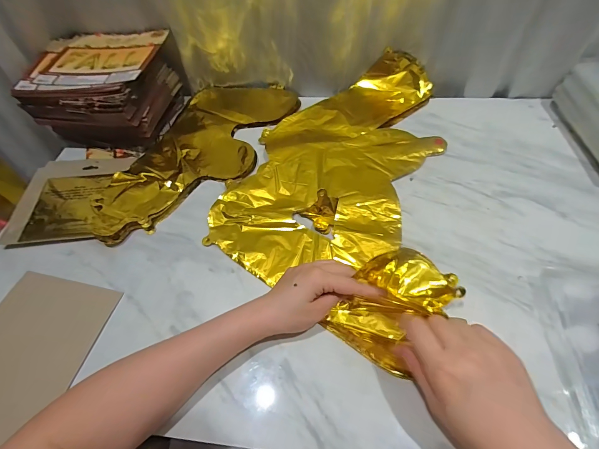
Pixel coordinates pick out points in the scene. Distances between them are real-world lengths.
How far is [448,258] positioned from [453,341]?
173mm

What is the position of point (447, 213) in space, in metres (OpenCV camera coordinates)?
(0.223, -0.017, 0.457)

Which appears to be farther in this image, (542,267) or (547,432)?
(542,267)

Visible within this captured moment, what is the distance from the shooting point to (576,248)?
0.408 metres

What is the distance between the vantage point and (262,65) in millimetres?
633

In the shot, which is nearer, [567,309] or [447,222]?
[567,309]

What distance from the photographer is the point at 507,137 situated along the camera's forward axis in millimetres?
531

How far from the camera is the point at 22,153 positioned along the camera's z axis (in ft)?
2.029

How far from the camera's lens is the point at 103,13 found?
55.5 cm

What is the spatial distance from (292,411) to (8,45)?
709 millimetres

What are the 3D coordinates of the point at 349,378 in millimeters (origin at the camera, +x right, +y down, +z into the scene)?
(56, 173, 340)

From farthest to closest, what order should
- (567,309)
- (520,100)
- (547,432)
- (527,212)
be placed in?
(520,100) → (527,212) → (567,309) → (547,432)

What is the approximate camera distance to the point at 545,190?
462 millimetres

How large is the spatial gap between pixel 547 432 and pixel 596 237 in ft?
1.075

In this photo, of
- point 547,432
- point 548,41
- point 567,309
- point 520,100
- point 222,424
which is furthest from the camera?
point 520,100

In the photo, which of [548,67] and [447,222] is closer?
[447,222]

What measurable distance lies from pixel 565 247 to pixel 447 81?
1.246ft

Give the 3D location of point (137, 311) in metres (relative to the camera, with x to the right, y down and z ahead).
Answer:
(-0.214, 0.115, 0.399)

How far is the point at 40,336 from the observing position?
46.6 cm

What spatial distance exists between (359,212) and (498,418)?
0.287 m

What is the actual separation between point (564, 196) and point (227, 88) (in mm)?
649

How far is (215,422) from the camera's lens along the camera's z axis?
328 millimetres

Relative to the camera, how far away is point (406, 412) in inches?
12.48
